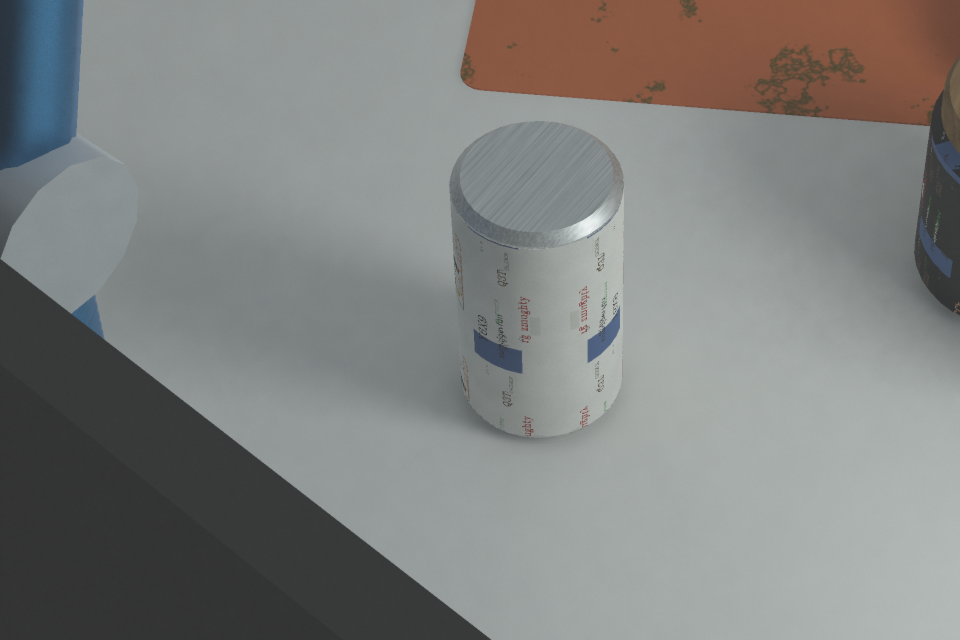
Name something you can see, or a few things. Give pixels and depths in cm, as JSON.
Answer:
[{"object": "can", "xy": [539, 277], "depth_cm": 100.4}]

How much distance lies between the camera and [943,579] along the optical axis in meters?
1.031

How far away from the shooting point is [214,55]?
1.235m

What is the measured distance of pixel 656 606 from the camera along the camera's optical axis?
1027mm

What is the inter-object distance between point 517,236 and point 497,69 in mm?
245

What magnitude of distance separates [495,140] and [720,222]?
0.168 m

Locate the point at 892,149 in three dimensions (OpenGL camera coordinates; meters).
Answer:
(0.182, 0.075, -1.181)

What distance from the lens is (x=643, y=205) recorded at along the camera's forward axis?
3.820 feet

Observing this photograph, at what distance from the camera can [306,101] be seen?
3.981 ft

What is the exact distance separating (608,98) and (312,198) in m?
0.143

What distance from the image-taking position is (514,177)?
1009 mm

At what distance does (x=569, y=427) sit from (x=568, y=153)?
0.398 ft

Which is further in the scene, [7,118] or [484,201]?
[484,201]

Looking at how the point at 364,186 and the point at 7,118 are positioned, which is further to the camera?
the point at 364,186

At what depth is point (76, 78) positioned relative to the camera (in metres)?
0.912

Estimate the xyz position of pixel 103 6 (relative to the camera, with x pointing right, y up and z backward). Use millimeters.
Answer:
(-177, 147, -1259)

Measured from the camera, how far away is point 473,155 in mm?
1017

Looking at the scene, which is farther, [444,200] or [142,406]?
[444,200]
